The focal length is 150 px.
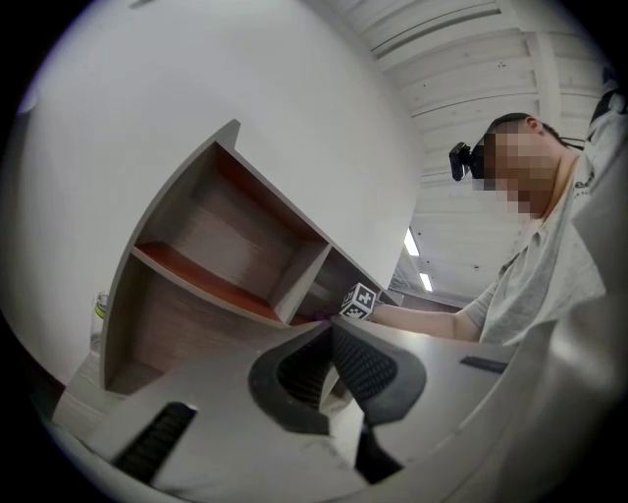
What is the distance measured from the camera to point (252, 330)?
1.204 ft

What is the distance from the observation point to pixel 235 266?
1.118ft

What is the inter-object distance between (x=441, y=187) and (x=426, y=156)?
479 millimetres

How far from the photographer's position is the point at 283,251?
419mm

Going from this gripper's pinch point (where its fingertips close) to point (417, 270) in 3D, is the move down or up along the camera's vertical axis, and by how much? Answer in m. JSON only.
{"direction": "down", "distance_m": 0.546}

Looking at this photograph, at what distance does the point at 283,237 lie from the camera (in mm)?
414

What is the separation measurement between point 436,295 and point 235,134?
6.68 meters

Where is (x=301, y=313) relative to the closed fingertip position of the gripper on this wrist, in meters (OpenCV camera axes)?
(-0.065, 0.163, 0.361)

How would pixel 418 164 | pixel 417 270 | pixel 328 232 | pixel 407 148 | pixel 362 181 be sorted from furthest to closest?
1. pixel 417 270
2. pixel 418 164
3. pixel 407 148
4. pixel 362 181
5. pixel 328 232

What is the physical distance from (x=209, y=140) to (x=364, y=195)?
1.922 ft

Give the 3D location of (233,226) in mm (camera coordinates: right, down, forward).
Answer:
(-207, -55, 326)

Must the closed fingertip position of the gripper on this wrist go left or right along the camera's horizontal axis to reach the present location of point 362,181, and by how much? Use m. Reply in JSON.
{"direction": "right", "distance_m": 0.183}

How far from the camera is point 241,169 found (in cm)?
22.7

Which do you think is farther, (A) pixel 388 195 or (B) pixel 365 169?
(A) pixel 388 195

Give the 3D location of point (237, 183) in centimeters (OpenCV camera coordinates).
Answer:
(-18.1, -14.8, 29.1)

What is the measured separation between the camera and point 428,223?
2175 mm

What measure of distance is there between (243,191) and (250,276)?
0.711 ft

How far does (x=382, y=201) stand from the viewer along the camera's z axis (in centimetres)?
70.8

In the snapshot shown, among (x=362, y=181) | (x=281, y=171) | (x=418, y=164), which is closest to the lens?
(x=281, y=171)

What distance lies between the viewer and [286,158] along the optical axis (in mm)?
387

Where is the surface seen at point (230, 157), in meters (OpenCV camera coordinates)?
(-0.151, -0.156, 0.206)

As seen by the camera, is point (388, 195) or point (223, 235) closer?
point (223, 235)

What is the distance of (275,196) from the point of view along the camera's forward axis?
265 millimetres

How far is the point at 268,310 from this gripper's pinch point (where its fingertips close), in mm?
254

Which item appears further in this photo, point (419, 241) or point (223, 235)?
point (419, 241)

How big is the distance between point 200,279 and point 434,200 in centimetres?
249.5

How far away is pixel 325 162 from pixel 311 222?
0.983 feet
